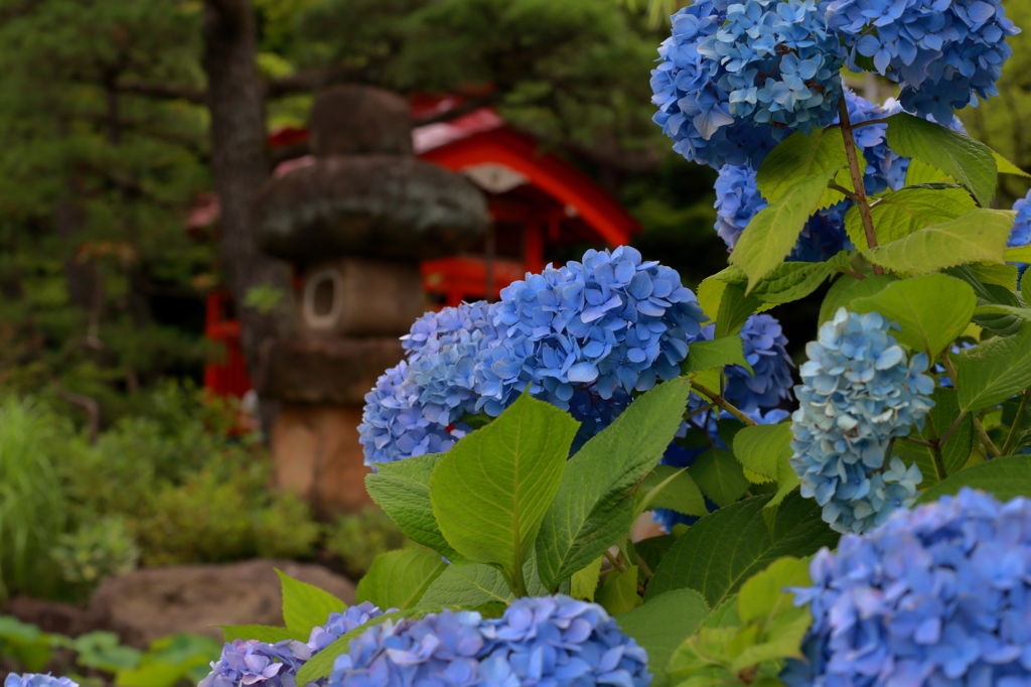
Q: Please give distance of the hydrangea stem at pixel (857, 179) from the serrated leaf at pixel (607, 482). Use millimeters.
A: 266 mm.
Q: How far off is the spot at (855, 371) from whoever took this picture, in millimeters?
A: 783 mm.
Q: depth from camera for the hydrangea stem at pixel (857, 179)
Use millimeters.
A: 875 mm.
